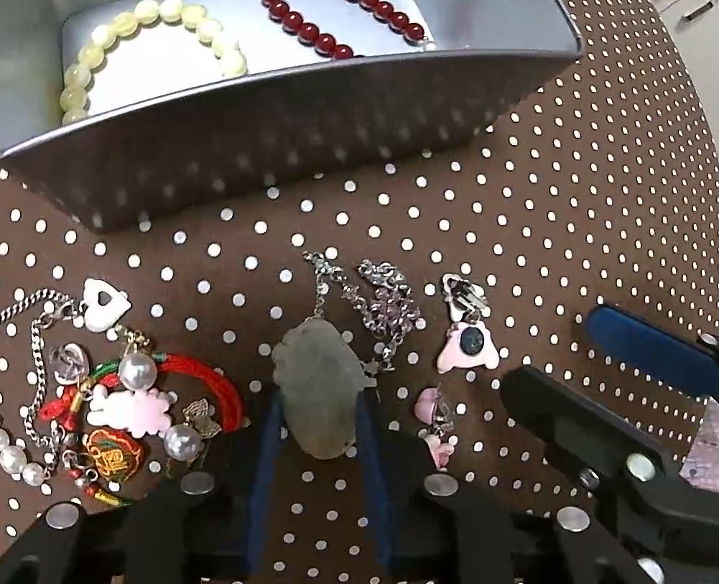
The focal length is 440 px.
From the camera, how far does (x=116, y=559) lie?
61 mm

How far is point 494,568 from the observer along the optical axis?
54 mm

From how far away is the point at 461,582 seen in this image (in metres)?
0.05

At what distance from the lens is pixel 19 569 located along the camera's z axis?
0.154 feet

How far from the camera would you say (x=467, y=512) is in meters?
0.07

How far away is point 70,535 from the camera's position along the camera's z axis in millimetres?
59
